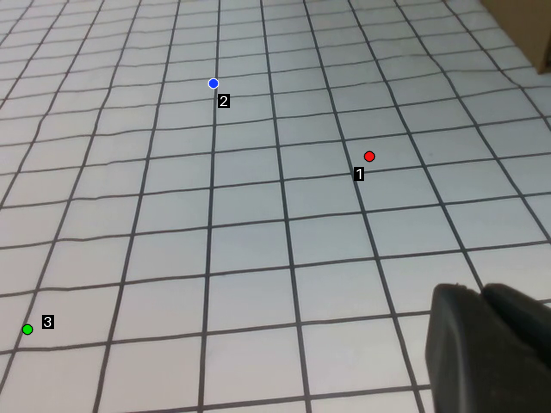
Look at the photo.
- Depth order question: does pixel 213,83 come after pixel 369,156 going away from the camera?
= Yes
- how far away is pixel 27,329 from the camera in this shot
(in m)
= 0.272
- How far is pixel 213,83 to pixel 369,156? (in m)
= 0.169
